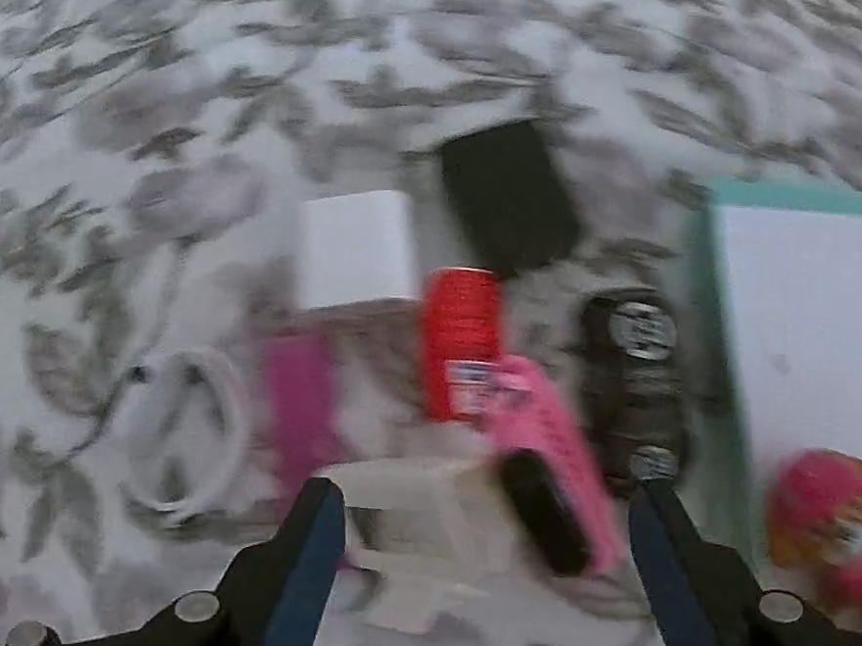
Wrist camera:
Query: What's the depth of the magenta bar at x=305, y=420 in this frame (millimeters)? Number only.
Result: 189
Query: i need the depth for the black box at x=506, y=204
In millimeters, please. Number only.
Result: 202
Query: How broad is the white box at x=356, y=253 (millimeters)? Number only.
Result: 42
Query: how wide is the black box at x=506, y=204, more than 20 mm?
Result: yes
